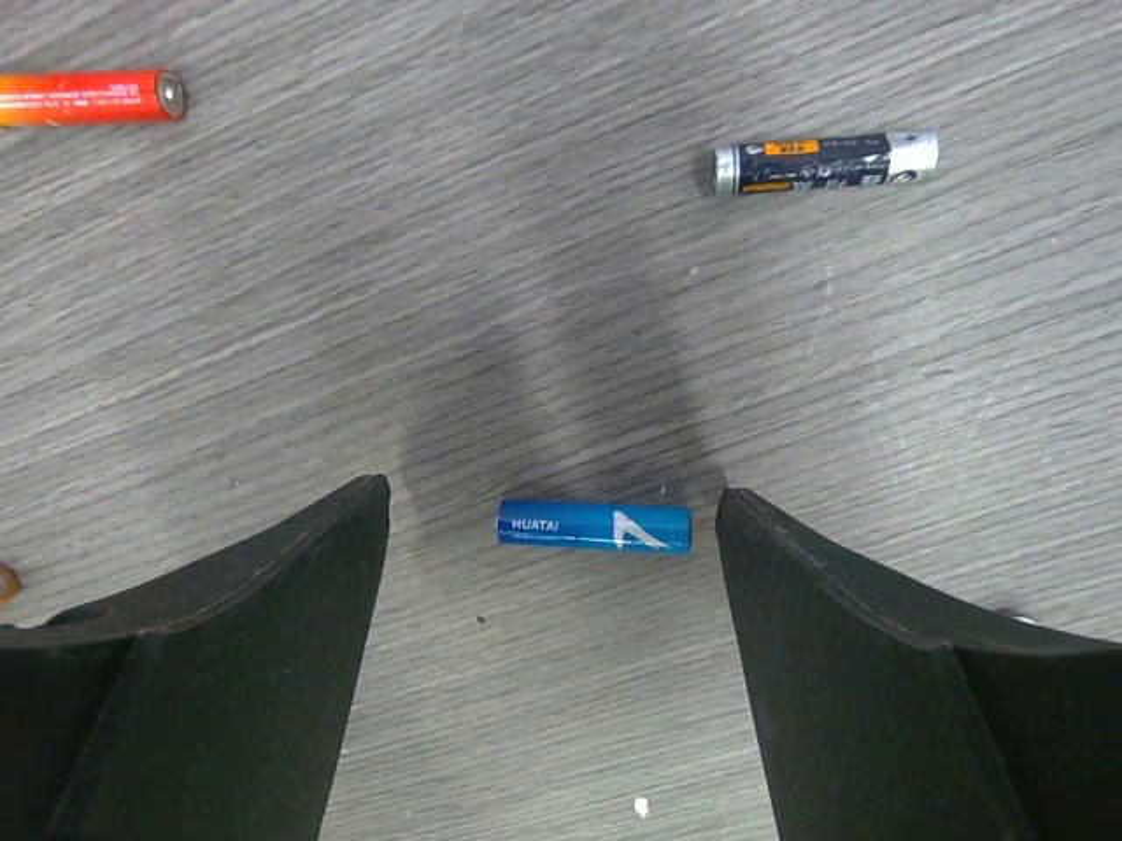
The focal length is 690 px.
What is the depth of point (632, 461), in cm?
15.5
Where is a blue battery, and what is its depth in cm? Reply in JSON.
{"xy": [593, 526], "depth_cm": 15.0}
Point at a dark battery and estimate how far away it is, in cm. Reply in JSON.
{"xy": [824, 163], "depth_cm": 13.1}
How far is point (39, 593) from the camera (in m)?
0.18
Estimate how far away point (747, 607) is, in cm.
12.7
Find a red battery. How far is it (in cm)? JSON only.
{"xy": [88, 97], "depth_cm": 14.1}
